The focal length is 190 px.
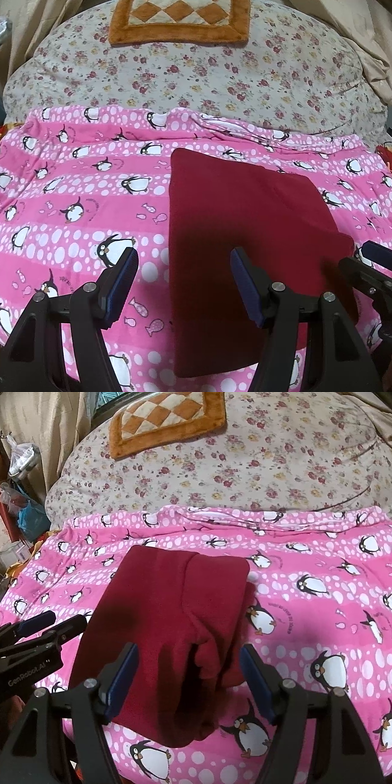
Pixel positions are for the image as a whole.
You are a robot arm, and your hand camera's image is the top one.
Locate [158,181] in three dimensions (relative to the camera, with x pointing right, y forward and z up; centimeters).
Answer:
(-6.6, 32.1, 2.6)

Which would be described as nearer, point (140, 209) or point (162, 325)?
point (162, 325)

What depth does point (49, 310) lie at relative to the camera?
0.050 meters

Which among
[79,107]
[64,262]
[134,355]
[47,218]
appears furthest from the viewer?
[79,107]

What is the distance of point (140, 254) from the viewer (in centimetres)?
20.9

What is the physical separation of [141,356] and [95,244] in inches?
5.93

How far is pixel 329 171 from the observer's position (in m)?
0.393

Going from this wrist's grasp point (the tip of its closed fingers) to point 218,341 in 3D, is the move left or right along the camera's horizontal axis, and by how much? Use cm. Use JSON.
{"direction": "right", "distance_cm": 2.9}

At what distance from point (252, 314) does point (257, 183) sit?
0.181 metres

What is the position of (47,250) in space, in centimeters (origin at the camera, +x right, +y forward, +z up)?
(-20.9, 19.2, -7.6)

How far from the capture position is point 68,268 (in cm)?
18.2

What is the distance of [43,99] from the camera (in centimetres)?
40.2

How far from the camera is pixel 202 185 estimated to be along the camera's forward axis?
22.2cm

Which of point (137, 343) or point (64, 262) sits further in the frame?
point (64, 262)

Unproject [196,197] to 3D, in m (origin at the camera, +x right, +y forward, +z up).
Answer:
(0.001, 0.207, -0.002)

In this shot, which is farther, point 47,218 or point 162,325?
point 47,218

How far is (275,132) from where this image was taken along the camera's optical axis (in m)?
0.437

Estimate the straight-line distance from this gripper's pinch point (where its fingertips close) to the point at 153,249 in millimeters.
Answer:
100

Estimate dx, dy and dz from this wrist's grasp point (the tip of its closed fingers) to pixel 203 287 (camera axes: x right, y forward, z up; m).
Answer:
(0.015, 0.013, -0.037)

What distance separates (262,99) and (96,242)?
0.504m

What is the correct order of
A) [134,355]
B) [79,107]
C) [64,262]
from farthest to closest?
[79,107]
[64,262]
[134,355]

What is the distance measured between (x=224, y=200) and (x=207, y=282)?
0.306 ft

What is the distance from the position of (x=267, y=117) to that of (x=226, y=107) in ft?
0.376

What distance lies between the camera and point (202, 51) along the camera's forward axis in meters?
0.399

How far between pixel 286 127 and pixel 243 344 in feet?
1.599

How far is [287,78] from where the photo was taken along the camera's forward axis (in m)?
0.431

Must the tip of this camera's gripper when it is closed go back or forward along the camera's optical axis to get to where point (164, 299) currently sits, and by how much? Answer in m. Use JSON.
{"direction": "forward", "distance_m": 0.045}
